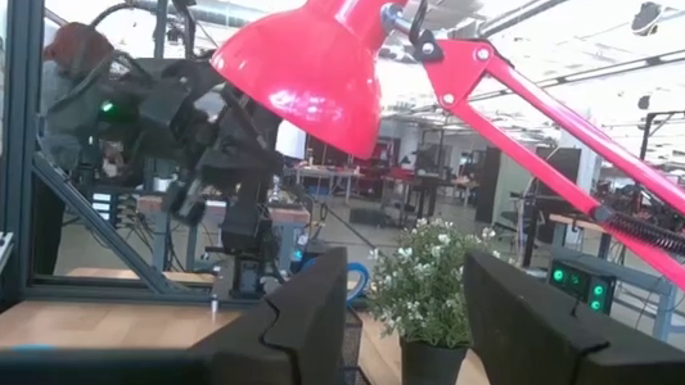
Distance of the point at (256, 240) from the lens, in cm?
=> 73.0
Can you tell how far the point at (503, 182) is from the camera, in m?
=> 4.301
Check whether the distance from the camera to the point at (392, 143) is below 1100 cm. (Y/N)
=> Y
